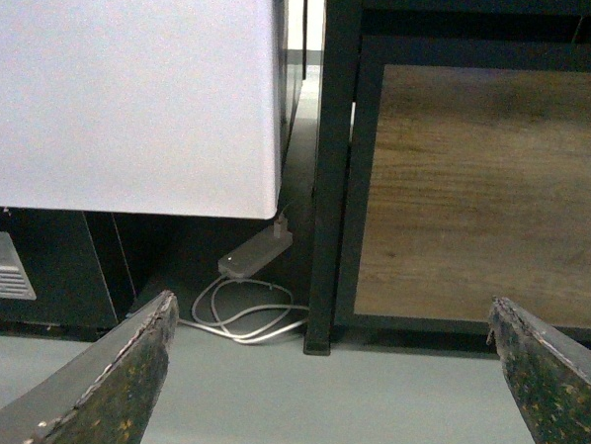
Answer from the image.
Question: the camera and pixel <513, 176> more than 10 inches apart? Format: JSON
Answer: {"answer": true}

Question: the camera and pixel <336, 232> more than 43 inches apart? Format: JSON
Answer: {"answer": false}

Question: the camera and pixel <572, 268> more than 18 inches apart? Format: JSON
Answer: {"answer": true}

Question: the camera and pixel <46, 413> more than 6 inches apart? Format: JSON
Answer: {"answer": false}

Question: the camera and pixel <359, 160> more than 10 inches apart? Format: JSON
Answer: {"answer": true}

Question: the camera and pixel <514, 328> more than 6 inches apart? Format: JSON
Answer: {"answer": false}

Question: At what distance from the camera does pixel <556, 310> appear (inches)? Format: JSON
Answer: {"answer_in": 24.8}

